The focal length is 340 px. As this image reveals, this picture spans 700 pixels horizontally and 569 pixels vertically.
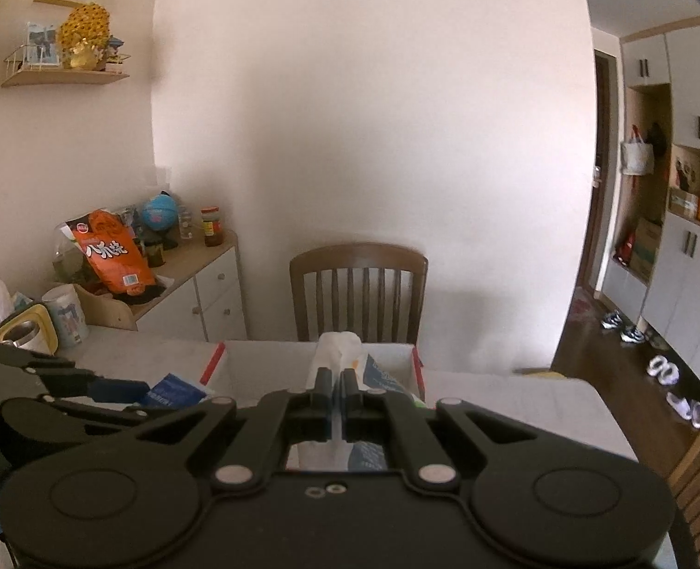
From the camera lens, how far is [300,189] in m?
1.14

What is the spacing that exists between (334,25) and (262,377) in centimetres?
106.6

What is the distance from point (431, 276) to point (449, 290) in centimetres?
8.5

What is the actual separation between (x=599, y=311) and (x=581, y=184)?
1939mm

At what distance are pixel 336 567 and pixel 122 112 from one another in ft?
4.43

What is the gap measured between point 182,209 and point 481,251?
111.4 centimetres

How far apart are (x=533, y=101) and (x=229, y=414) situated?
1.22 meters

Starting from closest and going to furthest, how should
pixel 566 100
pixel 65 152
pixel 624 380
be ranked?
pixel 65 152, pixel 566 100, pixel 624 380

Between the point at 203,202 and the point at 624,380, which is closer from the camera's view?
the point at 203,202

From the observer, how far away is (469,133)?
0.99 metres

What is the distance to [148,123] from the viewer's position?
3.491 feet

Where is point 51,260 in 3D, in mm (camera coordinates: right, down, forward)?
(-835, -76, 694)

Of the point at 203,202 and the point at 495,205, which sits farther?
the point at 203,202

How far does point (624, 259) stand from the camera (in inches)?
83.28

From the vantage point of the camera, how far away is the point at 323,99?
1006 millimetres

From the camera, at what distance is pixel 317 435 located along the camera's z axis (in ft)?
0.30

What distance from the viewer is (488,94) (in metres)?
0.92

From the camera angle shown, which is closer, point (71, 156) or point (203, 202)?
point (71, 156)

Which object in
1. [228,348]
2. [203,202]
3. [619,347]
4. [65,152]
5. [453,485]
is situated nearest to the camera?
[453,485]

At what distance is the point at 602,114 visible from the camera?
2075mm

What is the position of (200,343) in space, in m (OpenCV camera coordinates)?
(-0.306, 0.120, 0.651)

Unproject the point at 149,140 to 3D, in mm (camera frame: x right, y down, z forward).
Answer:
(-774, -572, 1095)

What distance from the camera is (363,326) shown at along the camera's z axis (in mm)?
1247
